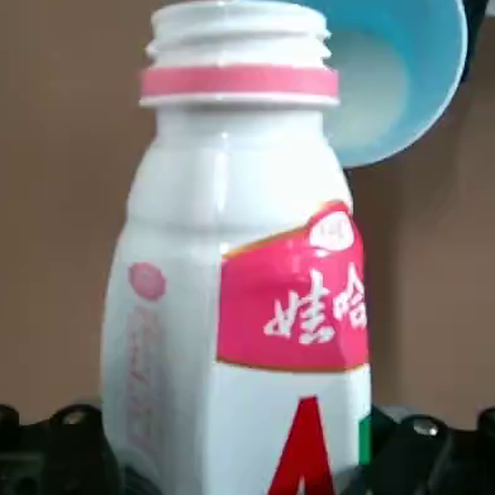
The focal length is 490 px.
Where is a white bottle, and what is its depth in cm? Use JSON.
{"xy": [237, 377], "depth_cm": 8.4}
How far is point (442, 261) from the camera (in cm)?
22.9
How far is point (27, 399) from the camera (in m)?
0.265
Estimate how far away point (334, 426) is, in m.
0.088
